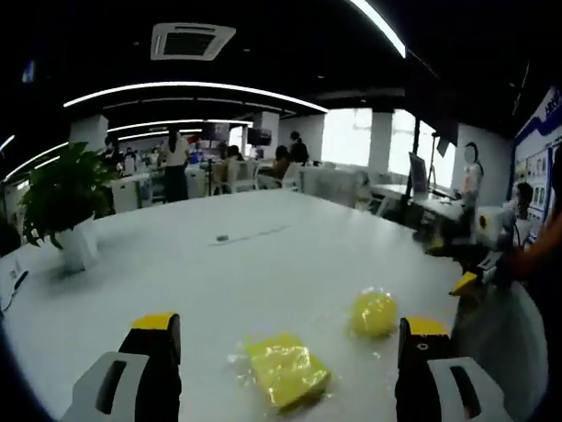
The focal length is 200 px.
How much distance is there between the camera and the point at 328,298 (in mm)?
327

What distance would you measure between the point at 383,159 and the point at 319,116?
242.6 centimetres

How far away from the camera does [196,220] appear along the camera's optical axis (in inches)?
27.52

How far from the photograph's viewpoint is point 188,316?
0.260 m

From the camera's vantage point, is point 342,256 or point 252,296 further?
point 342,256

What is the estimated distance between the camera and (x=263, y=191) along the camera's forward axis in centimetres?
125.8

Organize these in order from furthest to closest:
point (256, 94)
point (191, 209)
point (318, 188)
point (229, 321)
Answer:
point (256, 94)
point (318, 188)
point (191, 209)
point (229, 321)

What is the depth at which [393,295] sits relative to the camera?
0.322m

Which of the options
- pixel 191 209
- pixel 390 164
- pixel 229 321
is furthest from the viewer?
pixel 390 164

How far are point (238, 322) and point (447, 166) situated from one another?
479.6 centimetres

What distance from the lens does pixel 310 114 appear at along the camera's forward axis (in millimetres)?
5705

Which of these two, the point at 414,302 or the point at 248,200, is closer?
the point at 414,302

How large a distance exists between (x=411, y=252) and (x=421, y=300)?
251 mm

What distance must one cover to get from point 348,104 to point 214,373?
19.256 ft

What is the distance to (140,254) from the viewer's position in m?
0.422

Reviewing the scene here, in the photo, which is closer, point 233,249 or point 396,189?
point 233,249

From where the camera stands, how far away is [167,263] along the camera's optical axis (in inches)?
15.86

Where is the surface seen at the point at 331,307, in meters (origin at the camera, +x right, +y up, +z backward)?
(0.089, -0.168, -0.303)

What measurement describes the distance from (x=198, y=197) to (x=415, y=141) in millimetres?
3105

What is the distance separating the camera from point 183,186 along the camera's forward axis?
2.524 metres

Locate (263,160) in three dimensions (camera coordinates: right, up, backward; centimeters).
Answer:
(-39.1, 109.5, -411.5)

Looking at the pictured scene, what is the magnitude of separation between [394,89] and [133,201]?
5312 millimetres

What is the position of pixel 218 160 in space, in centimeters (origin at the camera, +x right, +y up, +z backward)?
(-111.5, 90.5, -325.2)
